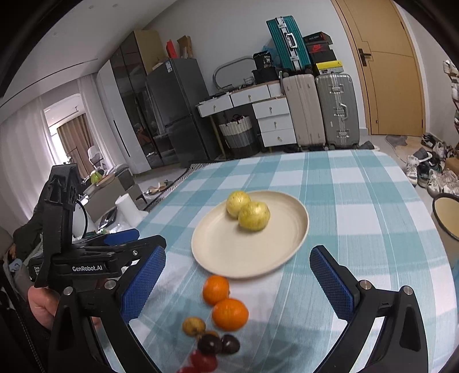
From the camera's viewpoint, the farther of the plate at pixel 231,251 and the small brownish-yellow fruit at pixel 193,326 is the plate.
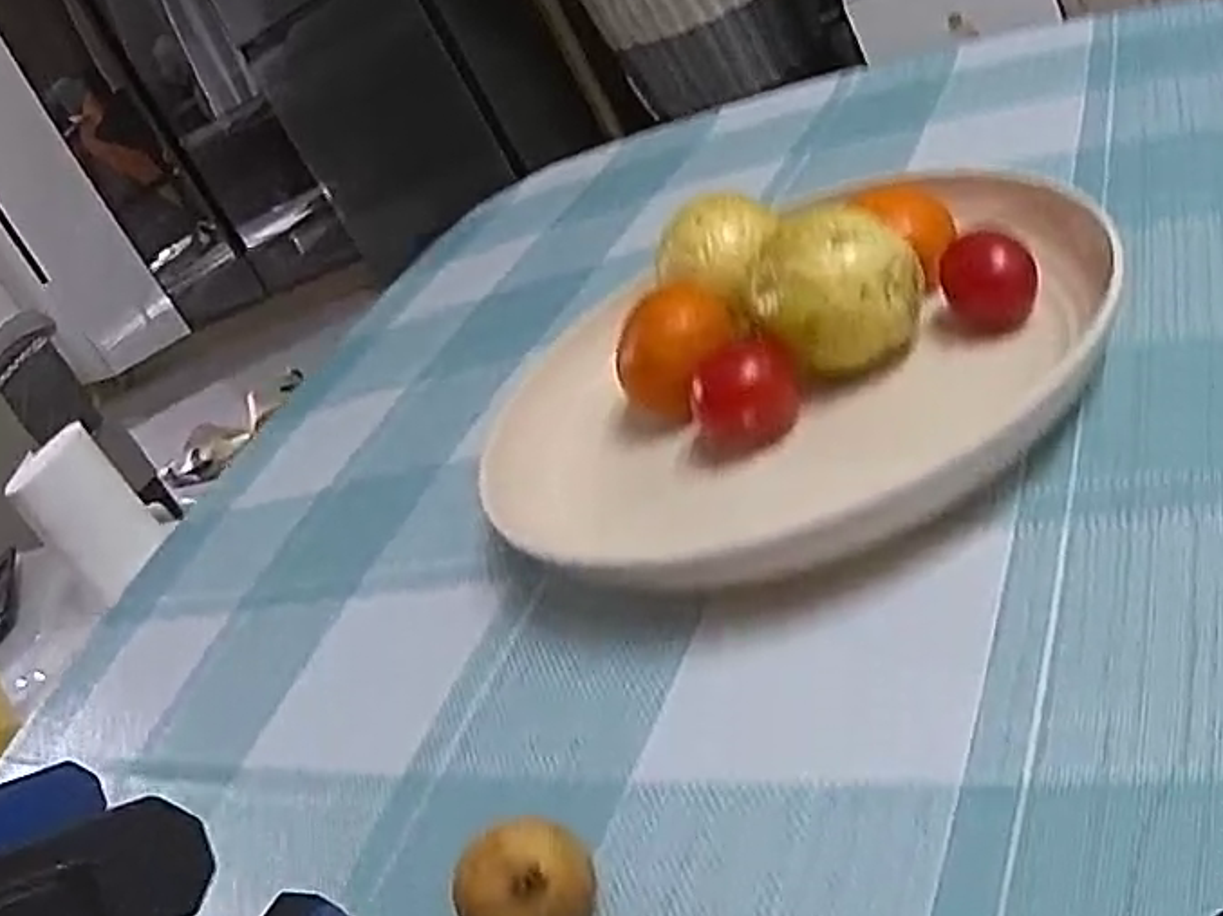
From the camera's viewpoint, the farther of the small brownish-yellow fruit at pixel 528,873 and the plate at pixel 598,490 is the plate.
